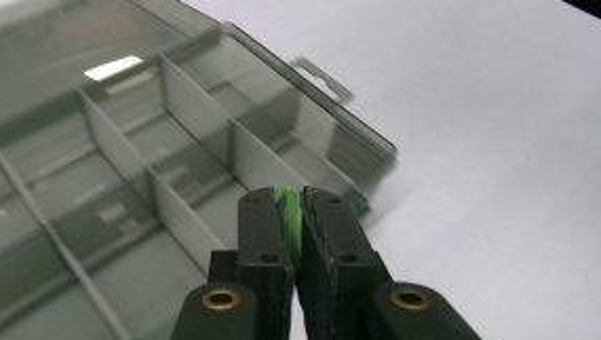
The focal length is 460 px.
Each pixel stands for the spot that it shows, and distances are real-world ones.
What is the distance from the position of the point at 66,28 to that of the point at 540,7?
1.203 feet

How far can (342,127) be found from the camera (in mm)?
241

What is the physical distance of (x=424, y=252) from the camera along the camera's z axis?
238 mm

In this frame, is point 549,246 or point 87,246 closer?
point 87,246

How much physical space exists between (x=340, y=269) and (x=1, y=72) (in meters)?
0.283

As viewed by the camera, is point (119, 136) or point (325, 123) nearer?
point (119, 136)

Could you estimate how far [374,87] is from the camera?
0.314m

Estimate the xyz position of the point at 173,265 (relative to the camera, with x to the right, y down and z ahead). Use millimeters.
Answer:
(-61, 45, 211)

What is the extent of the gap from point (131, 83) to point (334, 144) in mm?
115

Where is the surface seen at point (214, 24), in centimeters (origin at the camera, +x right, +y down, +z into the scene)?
(-5.4, -9.0, 28.5)

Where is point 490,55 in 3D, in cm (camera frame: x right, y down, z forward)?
(13.4, -8.1, 35.2)

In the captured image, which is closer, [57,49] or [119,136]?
[119,136]

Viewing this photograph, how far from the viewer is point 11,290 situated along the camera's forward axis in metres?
0.176

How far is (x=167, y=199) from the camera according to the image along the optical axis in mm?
196

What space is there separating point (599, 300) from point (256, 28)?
26.4 centimetres

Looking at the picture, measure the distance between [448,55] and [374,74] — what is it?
0.062 m

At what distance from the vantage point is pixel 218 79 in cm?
28.6

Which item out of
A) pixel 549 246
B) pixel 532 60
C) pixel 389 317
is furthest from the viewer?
pixel 532 60

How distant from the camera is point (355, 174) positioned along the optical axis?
247 millimetres

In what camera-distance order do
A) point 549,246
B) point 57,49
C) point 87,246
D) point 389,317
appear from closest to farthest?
point 389,317
point 87,246
point 549,246
point 57,49

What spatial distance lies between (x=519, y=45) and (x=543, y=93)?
0.170ft

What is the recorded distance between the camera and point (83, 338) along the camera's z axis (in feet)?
0.597

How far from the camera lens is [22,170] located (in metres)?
0.220
